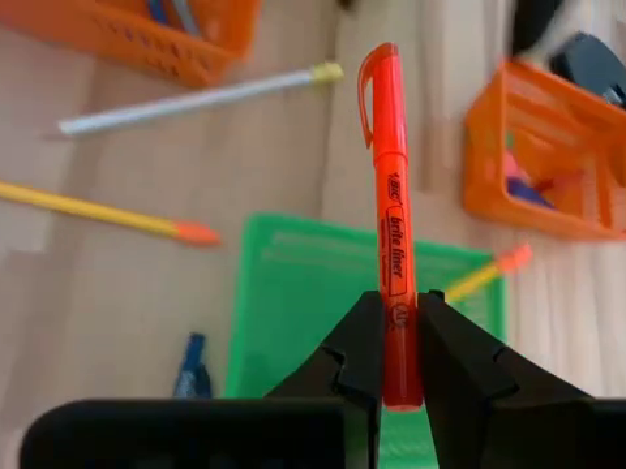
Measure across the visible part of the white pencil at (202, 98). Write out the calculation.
Physical size ≈ 17.0 cm
Endpoints: (59, 130), (341, 69)
Apparent size = sqrt((341 - 59)^2 + (130 - 69)^2) = 289 px
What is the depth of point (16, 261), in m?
0.197
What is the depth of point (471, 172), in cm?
31.5
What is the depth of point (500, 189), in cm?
26.7
